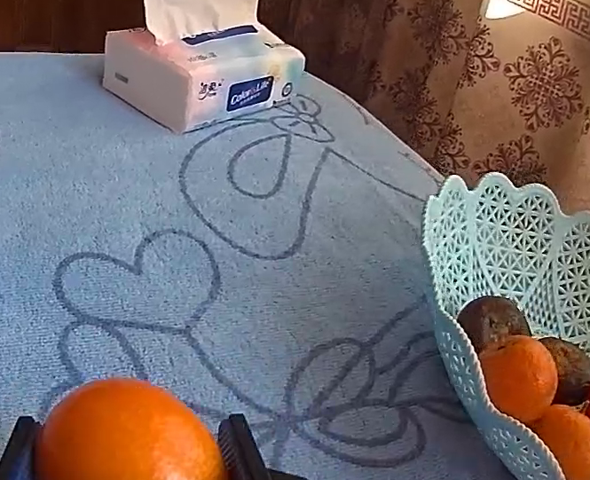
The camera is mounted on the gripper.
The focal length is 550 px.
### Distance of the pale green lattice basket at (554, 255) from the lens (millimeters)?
about 312 millimeters

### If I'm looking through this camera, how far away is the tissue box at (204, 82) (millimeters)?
about 339 millimeters

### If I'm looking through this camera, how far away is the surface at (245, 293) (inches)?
about 9.5 inches

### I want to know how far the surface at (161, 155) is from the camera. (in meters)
about 0.315 meters

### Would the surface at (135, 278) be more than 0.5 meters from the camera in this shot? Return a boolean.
false

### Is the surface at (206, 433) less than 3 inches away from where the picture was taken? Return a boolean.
false

